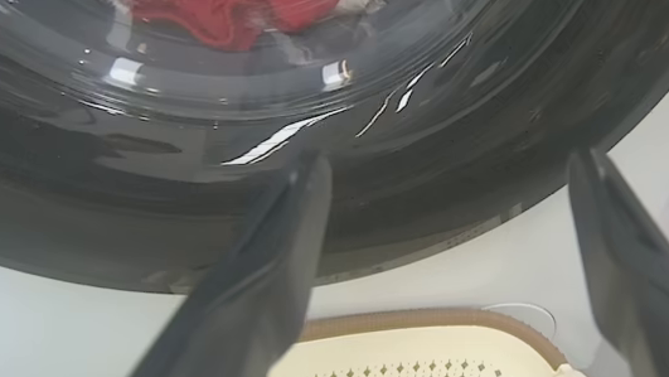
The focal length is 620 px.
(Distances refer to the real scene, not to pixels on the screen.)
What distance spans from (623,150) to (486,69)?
5.02 inches

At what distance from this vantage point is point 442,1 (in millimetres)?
318

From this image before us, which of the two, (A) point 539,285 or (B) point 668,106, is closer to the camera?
(B) point 668,106

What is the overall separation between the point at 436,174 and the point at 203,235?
0.126m

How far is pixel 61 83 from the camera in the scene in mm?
330

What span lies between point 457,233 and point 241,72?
0.151 m

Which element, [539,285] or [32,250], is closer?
[32,250]

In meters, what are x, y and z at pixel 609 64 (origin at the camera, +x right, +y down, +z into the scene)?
(0.133, -0.059, 0.277)

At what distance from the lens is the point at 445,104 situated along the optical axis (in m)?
0.313

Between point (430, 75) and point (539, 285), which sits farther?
point (539, 285)

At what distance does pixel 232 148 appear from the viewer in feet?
1.111

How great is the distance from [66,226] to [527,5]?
25.4 centimetres

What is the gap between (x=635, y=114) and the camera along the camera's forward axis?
11.38 inches

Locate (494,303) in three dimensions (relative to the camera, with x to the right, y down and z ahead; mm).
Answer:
(121, 87, 459)

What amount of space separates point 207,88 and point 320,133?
0.217ft

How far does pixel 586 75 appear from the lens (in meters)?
0.282

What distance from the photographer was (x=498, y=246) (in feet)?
1.369

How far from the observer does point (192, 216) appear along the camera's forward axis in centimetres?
34.0

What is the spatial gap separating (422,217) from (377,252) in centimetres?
3.4

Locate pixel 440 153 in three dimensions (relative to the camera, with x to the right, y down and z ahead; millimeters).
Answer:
(56, -18, 318)

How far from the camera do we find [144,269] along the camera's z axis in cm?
35.4
